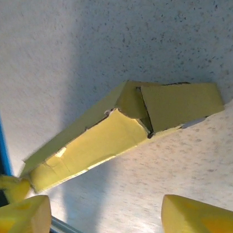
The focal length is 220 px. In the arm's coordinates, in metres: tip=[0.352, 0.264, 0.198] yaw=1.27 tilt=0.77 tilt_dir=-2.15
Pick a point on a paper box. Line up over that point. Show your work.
Paper box: pixel (90, 142)
Spot straight below the gripper: (228, 122)
Error right in the image ≈ -0.063 m
Error up in the image ≈ 0.000 m
Image right, in the arm's axes = (cos(yaw), sin(yaw)) = (cos(1.27), sin(1.27)) = (0.296, 0.955)
Image up, in the arm's axes = (-sin(yaw), cos(yaw)) = (-0.955, 0.296)
Move = error right * image right + error up * image up = -0.063 * (0.296, 0.955) + 0.000 * (-0.955, 0.296) = (-0.019, -0.060) m
Goal = tip + move = (0.352, 0.264) + (-0.019, -0.060) = (0.333, 0.204) m
Length of the move = sqrt((-0.019)^2 + (-0.060)^2) = 0.063 m
Lined up before the move (within 0.02 m)? 0.063 >= 0.02, so no
